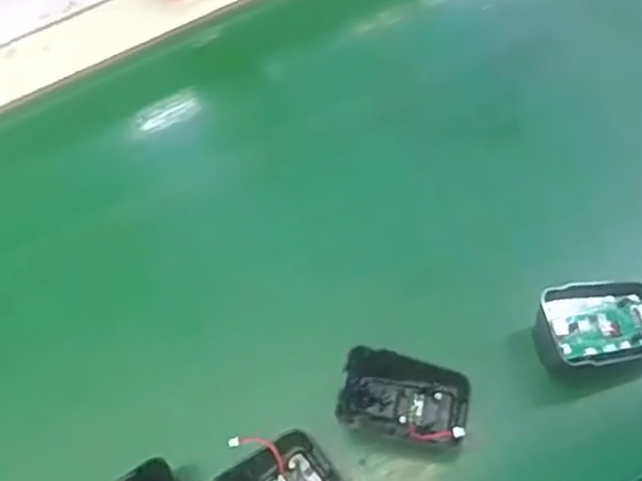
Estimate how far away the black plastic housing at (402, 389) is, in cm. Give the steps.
Edge pixels: (340, 389), (467, 416)
True size ~ 7.0 cm
Apparent size = sqrt((467 - 340)**2 + (416 - 389)**2) = 130 px
Focal length ~ 750 px
Depth = focal length * true size / apparent size = 750 * 7.0 / 130 = 40.4 cm
